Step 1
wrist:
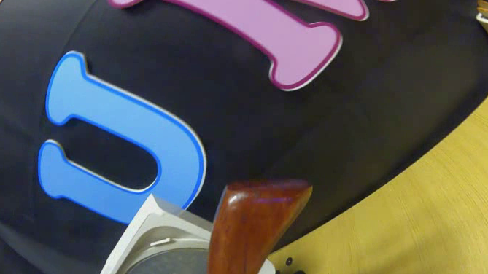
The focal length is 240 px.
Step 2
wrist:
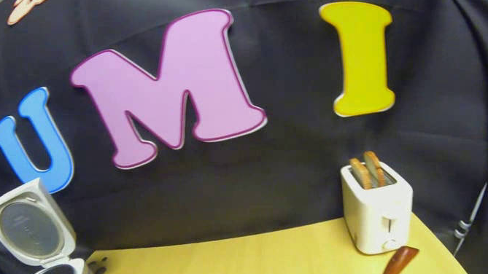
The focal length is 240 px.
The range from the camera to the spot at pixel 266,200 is 0.57 metres.
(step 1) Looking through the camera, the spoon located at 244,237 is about 0.08 metres away.
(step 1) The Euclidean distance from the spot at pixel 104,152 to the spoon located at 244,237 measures 0.31 metres.
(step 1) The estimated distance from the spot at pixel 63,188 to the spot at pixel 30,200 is 0.14 metres.
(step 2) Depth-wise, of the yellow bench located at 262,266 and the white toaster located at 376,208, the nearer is the white toaster.
